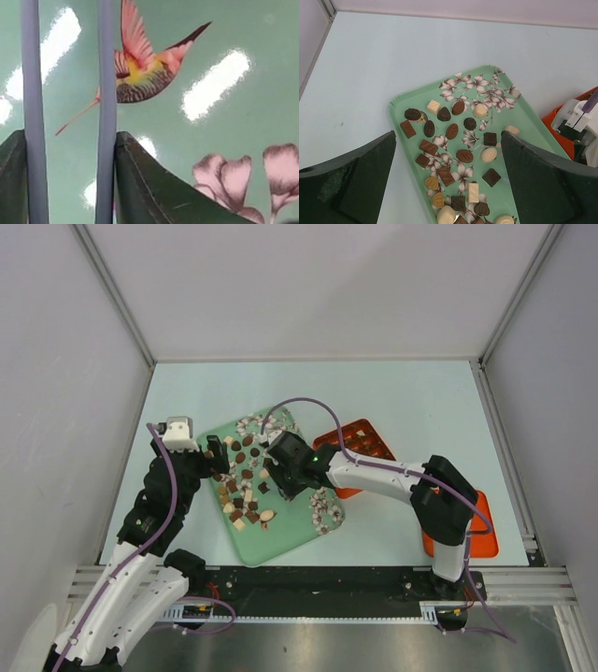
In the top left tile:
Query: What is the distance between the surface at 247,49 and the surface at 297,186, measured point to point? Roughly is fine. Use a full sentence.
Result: Measured point to point, the surface at 247,49 and the surface at 297,186 are 70 mm apart.
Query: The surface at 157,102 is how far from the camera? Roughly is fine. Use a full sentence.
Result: The surface at 157,102 has a depth from the camera of 208 mm.
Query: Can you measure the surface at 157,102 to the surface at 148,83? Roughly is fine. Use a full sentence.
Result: The Euclidean distance from the surface at 157,102 to the surface at 148,83 measures 10 mm.
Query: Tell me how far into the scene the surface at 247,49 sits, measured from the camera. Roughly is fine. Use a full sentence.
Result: In this image, the depth of the surface at 247,49 is roughly 200 mm.
